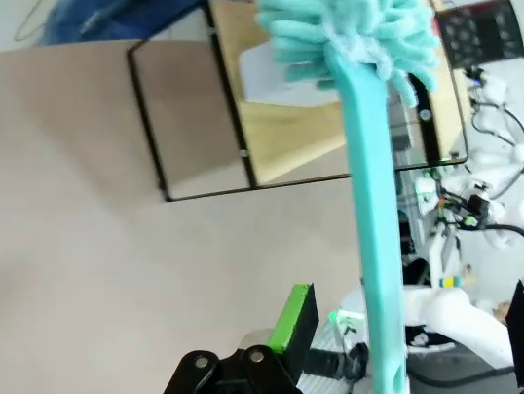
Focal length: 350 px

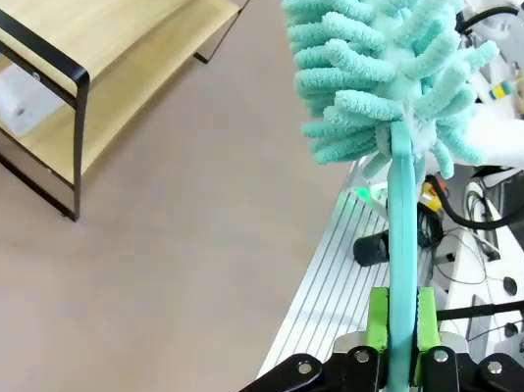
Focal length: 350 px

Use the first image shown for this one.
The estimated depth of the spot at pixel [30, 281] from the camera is 12 inches.
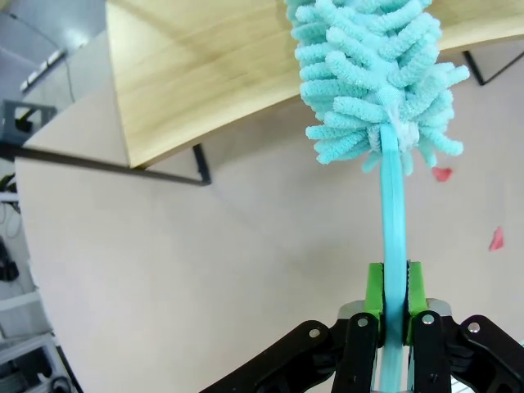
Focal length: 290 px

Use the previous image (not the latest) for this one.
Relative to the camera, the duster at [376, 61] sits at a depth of 5 inches.
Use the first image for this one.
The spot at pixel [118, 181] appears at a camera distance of 17 inches.
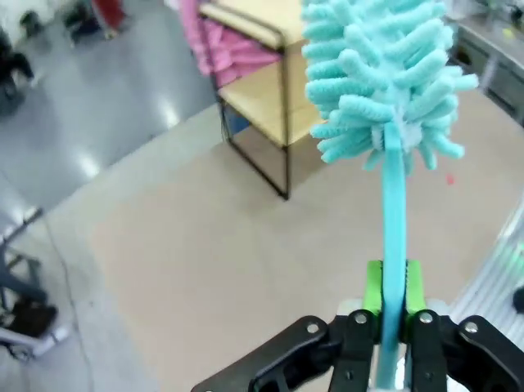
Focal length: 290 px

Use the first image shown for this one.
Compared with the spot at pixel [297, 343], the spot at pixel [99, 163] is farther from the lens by 11 inches.
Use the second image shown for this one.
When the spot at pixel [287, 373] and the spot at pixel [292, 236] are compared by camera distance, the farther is the spot at pixel [292, 236].
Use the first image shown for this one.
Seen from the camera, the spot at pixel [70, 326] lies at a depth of 13 inches.
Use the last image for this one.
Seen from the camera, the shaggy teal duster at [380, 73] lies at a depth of 5 inches.
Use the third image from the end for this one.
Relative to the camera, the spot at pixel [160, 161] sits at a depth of 24 inches.
